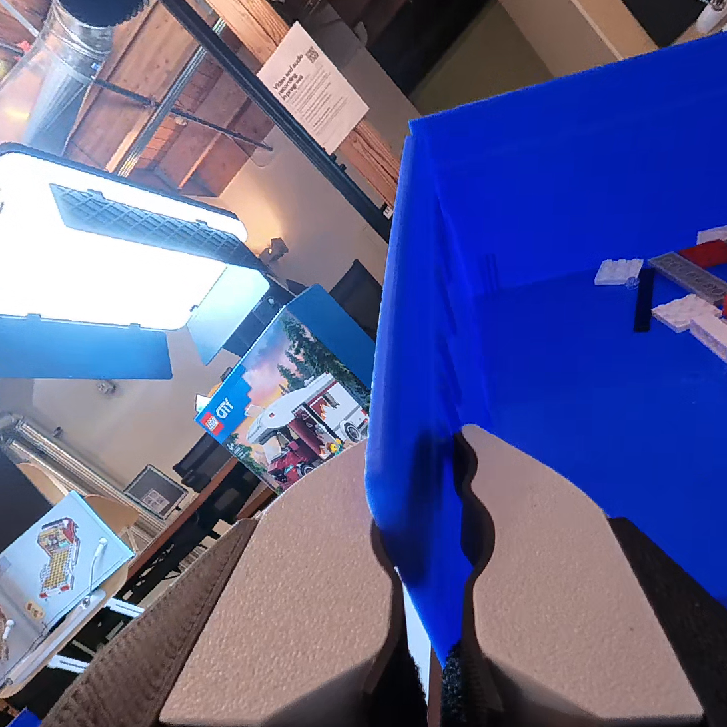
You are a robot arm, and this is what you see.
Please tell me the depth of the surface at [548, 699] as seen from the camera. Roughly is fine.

About 6 cm

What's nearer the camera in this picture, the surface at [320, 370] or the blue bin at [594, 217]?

The blue bin at [594, 217]

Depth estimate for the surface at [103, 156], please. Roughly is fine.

About 508 cm

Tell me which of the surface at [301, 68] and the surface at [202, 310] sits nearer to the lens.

The surface at [202, 310]

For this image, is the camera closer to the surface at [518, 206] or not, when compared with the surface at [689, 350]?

No

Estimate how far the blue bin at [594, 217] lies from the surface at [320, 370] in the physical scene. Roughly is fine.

About 39 cm

